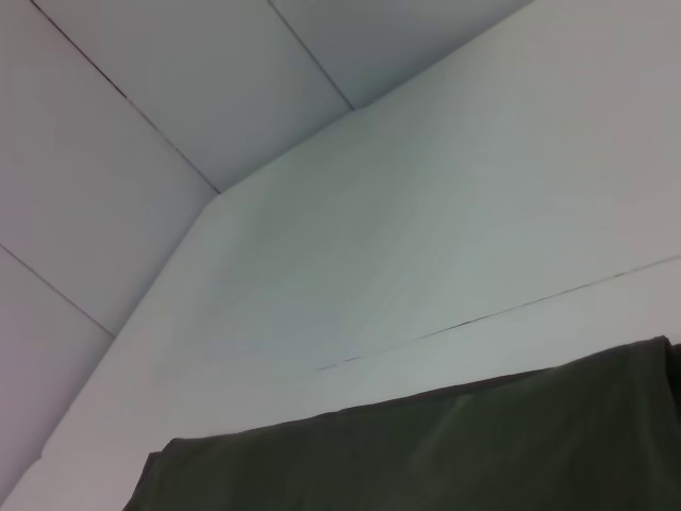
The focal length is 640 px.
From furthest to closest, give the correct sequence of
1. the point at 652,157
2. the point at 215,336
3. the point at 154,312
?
the point at 154,312, the point at 215,336, the point at 652,157

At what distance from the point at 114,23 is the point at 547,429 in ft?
3.334

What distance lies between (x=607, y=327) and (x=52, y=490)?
2.263 feet

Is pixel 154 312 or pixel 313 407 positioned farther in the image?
pixel 154 312

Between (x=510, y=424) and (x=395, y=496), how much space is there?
0.273 feet

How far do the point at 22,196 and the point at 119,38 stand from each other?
1.032 feet

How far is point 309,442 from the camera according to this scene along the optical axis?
491mm

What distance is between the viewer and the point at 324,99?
1.070 meters

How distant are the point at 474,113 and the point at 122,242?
68.8 cm

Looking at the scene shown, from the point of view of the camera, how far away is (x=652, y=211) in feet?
1.388

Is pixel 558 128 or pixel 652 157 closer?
pixel 652 157

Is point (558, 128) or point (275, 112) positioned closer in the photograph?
point (558, 128)

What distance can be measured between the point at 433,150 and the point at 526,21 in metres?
0.242

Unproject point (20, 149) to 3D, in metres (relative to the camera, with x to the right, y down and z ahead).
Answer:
(-0.518, -0.173, 1.036)

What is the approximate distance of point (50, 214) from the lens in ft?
3.446

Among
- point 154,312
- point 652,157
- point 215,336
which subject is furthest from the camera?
point 154,312

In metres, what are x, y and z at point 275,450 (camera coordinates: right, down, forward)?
(-0.057, 0.152, 0.513)

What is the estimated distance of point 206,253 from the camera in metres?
1.052

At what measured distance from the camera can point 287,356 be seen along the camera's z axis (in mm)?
614

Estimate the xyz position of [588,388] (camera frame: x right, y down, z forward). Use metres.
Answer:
(0.130, 0.069, 0.348)

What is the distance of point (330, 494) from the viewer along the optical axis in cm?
43.2

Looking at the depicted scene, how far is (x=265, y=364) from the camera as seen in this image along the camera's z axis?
0.632 meters

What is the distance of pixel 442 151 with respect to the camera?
0.713 metres
